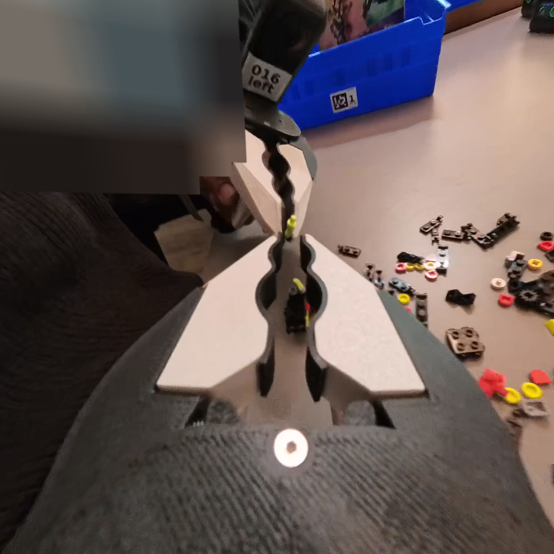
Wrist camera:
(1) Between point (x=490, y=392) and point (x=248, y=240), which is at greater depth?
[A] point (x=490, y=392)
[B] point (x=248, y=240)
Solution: B
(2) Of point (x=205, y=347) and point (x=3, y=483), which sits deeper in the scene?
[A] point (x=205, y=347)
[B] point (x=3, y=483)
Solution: B
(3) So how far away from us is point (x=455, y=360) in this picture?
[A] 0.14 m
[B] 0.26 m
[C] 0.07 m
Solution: C
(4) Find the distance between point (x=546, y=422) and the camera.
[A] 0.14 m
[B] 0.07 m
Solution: A
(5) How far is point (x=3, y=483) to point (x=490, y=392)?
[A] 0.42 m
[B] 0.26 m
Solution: B
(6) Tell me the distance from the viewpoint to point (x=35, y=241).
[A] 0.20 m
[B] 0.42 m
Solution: A
